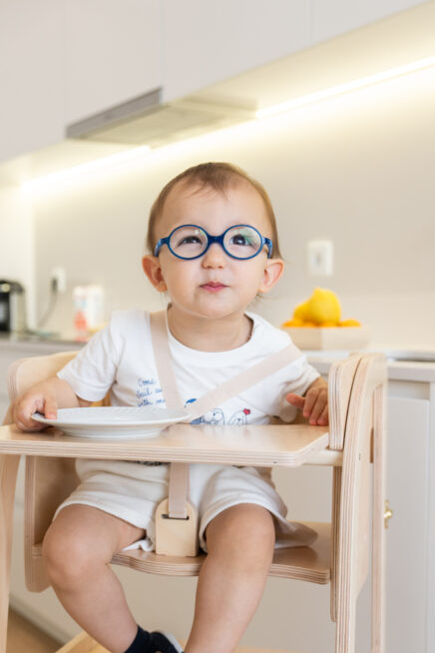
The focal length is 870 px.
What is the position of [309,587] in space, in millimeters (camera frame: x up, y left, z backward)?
(-451, -160, -1489)

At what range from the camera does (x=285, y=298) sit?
2326mm

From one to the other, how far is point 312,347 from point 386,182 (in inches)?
21.7

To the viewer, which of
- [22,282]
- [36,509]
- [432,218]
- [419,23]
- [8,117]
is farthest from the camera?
[22,282]

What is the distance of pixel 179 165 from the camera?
2.61m

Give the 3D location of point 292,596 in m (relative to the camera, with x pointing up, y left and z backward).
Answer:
(-0.48, -0.13, -1.52)

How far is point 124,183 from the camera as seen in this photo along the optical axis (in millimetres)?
2980

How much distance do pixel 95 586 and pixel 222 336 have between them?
360mm

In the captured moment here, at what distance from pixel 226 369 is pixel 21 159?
2087mm

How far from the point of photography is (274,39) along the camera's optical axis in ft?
5.91

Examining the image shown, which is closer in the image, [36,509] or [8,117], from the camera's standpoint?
[36,509]

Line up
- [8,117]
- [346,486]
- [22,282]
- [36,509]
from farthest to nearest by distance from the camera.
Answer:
[22,282]
[8,117]
[36,509]
[346,486]

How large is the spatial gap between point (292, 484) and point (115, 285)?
1634mm

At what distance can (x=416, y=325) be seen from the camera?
6.46 feet

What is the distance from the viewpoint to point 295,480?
150cm

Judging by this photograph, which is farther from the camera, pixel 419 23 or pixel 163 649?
pixel 419 23

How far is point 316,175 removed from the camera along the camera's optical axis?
2.24 metres

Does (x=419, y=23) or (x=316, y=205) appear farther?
(x=316, y=205)

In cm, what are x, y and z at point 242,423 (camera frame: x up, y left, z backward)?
(-12, -3, -111)

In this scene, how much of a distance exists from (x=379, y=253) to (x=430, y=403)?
2.81ft

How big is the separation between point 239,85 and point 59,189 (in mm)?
1580

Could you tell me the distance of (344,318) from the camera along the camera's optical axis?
6.98 feet

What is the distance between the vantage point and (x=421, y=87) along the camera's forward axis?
198cm
